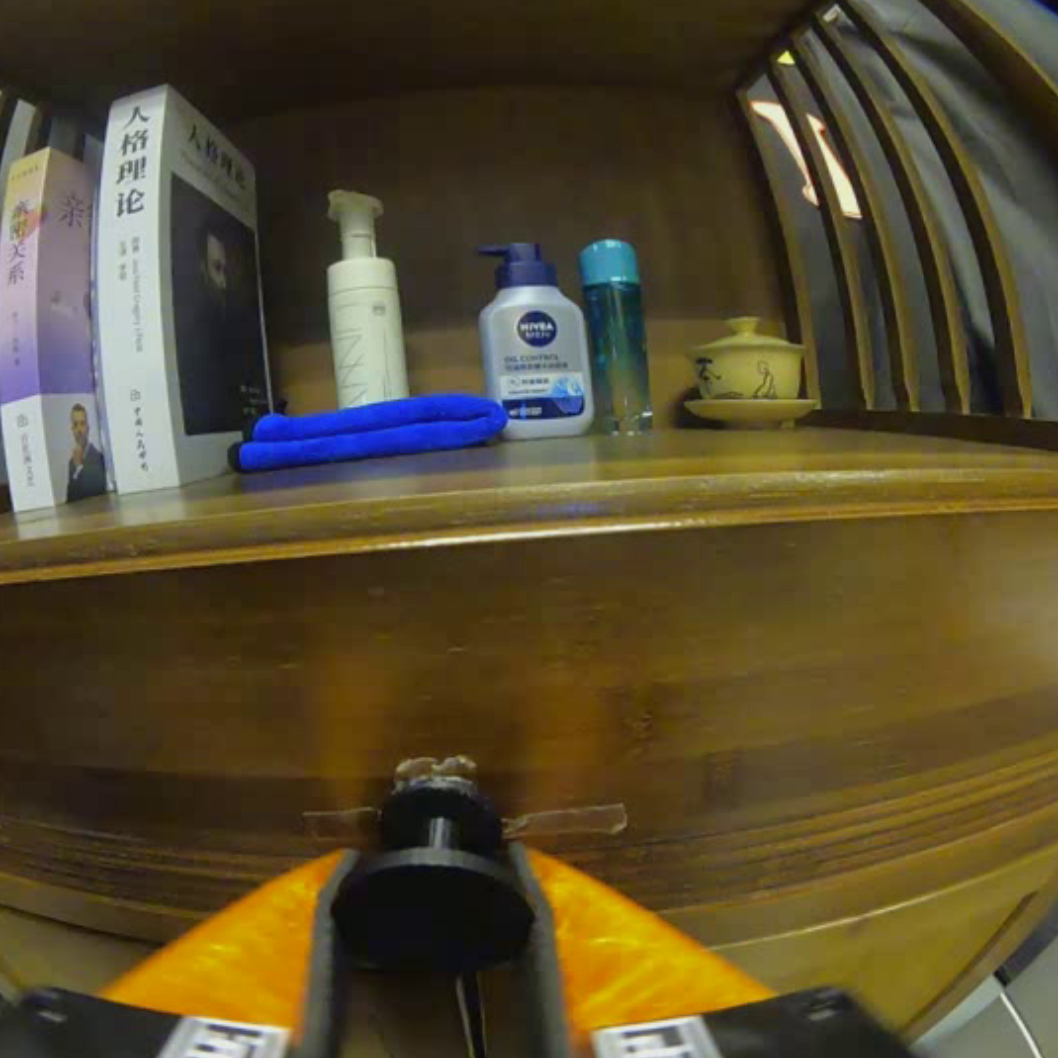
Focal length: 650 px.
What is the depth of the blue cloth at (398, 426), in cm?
32.4
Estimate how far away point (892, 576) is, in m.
0.117
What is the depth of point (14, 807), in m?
0.149
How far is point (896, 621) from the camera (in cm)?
12.0
